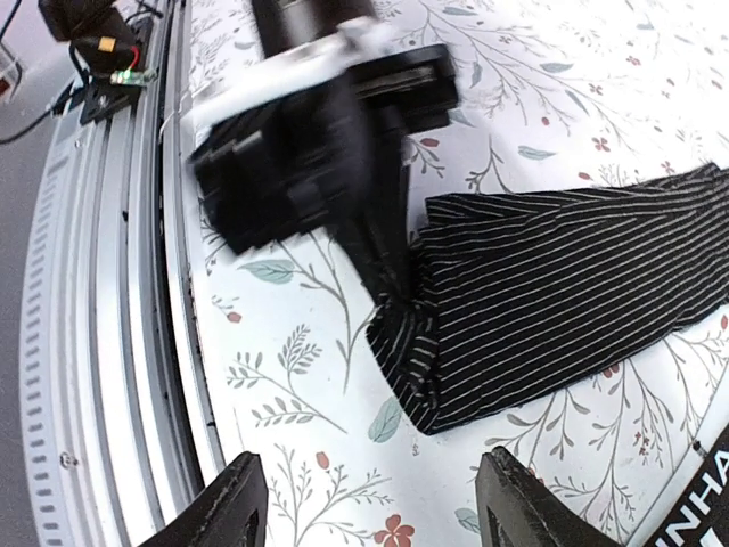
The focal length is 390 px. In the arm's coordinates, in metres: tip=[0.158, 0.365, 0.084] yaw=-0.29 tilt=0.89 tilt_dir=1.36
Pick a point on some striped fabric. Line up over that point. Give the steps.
Striped fabric: at (542, 287)
Where the gripper would land: (388, 457)
Offset right in the image: about 0.081 m
Offset up in the image: about 0.075 m
Image right, in the arm's axes = (cos(yaw), sin(yaw)) = (cos(-0.29), sin(-0.29)) = (0.958, -0.286)
Image up, in the arm's axes = (-sin(yaw), cos(yaw)) = (0.286, 0.958)
Move = offset right * image right + offset up * image up = 0.081 * (0.958, -0.286) + 0.075 * (0.286, 0.958) = (0.099, 0.049) m
New position = tip + move = (0.158, 0.365) + (0.099, 0.049) = (0.257, 0.414) m
Length of the move = sqrt(0.099^2 + 0.049^2) = 0.110 m
Lined up before the move (within 0.02 m)? 0.110 >= 0.02, so no
